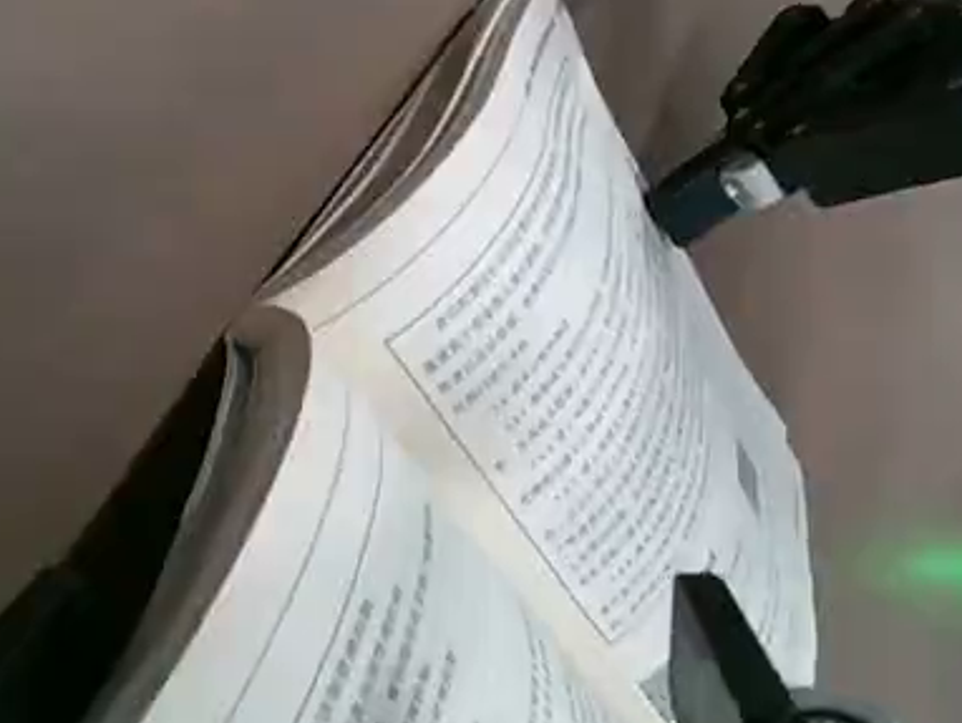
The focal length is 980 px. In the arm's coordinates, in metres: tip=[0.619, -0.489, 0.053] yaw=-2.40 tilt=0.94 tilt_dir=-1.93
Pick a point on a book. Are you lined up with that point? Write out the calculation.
Book: pixel (492, 421)
Spot straight below the gripper: (328, 583)
Offset right in the picture ≈ 0.067 m
Offset up in the picture ≈ 0.033 m
Picture right, in the arm's axes = (cos(yaw), sin(yaw)) = (cos(-2.40), sin(-2.40)) = (-0.737, -0.675)
Picture up, in the arm's axes = (-sin(yaw), cos(yaw)) = (0.675, -0.737)
Move = offset right × picture right + offset up × picture up = 0.067 × (-0.737, -0.675) + 0.033 × (0.675, -0.737) = (-0.027, -0.070) m
Target = tip + move = (0.619, -0.489) + (-0.027, -0.070) = (0.592, -0.559) m
Distance to move = √((-0.027)² + (-0.070)²) = 0.075 m
Lined up (within 0.02 m)? 0.075 ≥ 0.02, so no
